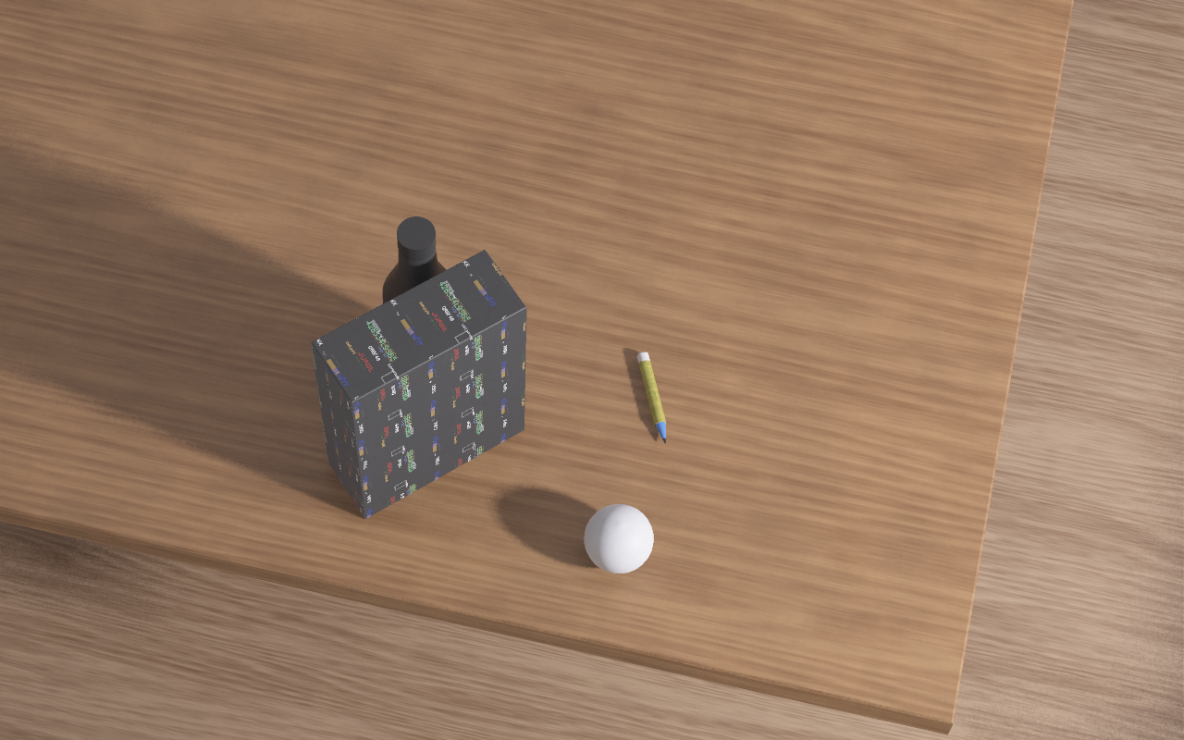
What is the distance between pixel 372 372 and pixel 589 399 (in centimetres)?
29.0

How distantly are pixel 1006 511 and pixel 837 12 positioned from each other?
730 mm

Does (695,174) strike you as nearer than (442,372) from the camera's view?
No

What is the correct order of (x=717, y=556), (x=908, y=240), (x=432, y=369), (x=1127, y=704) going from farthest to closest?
(x=1127, y=704) > (x=908, y=240) > (x=717, y=556) > (x=432, y=369)

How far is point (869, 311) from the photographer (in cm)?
215.2

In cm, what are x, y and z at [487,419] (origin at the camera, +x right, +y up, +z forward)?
(-8.5, -4.1, 202.5)

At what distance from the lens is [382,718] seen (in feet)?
8.673

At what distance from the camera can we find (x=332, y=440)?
78.74 inches

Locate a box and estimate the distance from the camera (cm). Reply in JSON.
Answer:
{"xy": [423, 383], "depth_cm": 189.9}

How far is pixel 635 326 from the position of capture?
2.138 metres

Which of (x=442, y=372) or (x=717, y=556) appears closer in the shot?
(x=442, y=372)

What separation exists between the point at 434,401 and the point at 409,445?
0.057 meters

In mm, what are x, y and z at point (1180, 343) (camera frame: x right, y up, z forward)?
(689, 31, 2888)

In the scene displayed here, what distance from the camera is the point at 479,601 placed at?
2.015 meters

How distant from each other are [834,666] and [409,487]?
1.244 ft

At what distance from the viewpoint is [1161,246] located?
2948 mm

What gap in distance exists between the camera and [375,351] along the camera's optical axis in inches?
73.80

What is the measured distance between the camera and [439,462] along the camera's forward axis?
6.687ft

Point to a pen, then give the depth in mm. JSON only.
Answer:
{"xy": [652, 393], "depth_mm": 2097}
